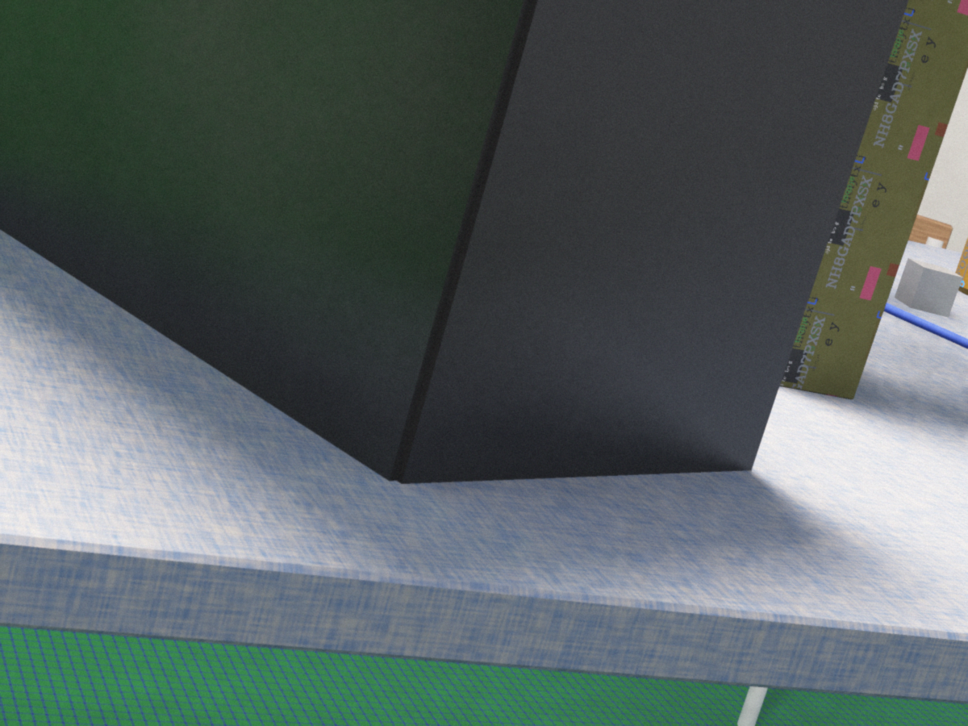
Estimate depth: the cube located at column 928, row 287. ~1339 millimetres.
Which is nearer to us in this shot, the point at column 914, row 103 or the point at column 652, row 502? The point at column 652, row 502.
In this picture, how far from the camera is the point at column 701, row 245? ~656 millimetres.
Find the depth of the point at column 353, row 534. ~532 millimetres.
